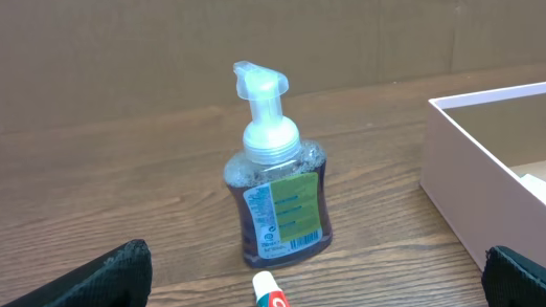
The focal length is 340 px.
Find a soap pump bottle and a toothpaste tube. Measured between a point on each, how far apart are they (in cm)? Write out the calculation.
Soap pump bottle: at (273, 172), depth ≈ 25.2 cm
Toothpaste tube: at (271, 300), depth ≈ 24.7 cm
Difference across the image ≈ 9.3 cm
Depth difference = 25.2 - 24.7 = 0.5 cm
Distance = √(difference across the image² + depth difference²) = √(9.3² + 0.5²) = 9.3 cm
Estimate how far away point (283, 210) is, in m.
0.267
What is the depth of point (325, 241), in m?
0.309
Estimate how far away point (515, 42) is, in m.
0.649
